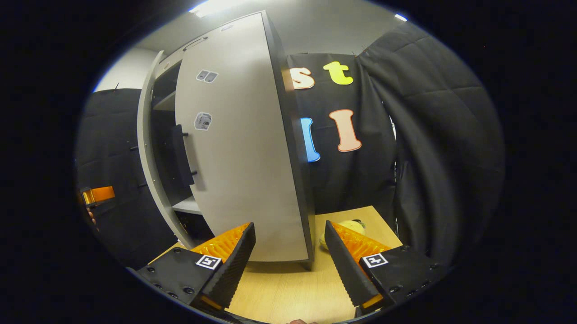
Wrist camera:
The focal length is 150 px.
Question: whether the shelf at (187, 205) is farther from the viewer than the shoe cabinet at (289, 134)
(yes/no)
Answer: Yes.

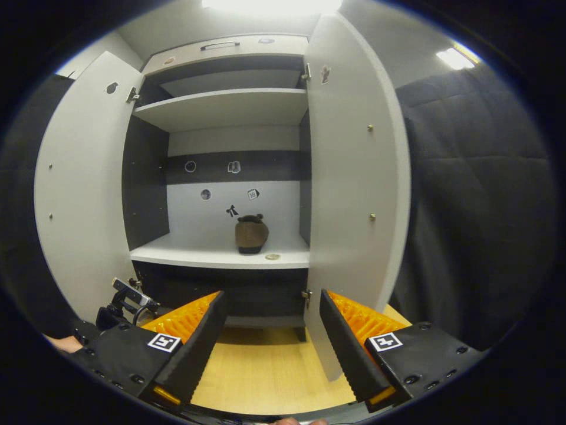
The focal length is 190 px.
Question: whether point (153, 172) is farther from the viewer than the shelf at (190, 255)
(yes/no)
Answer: Yes.

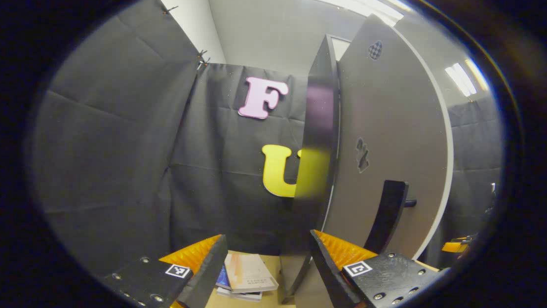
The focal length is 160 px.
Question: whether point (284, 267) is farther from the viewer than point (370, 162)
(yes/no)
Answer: Yes.

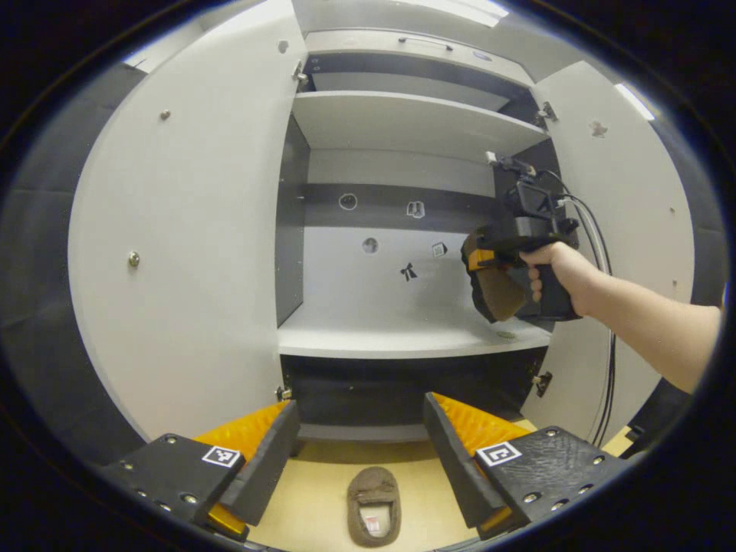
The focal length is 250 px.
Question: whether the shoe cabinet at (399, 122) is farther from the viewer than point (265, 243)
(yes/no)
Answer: Yes.

